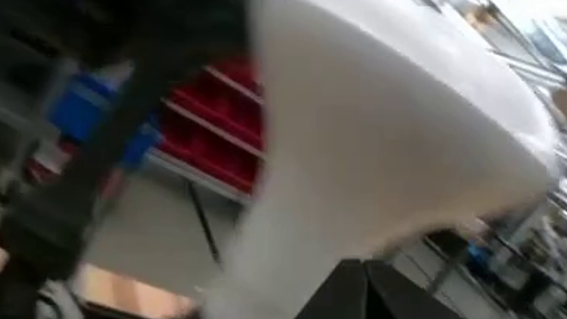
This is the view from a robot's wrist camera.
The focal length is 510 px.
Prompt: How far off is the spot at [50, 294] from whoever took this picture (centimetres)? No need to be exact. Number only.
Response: 54

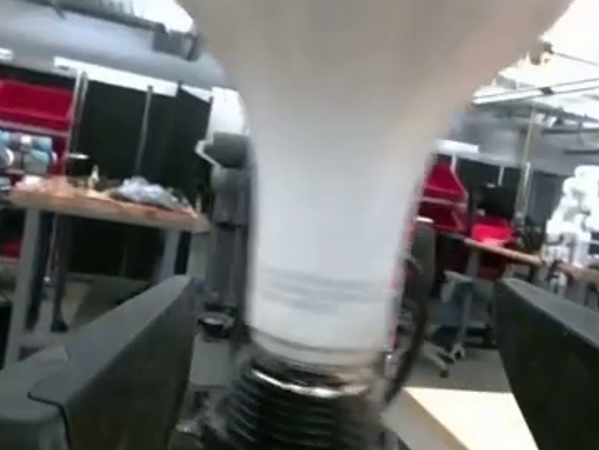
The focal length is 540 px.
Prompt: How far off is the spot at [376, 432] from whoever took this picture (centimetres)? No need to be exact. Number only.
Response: 13

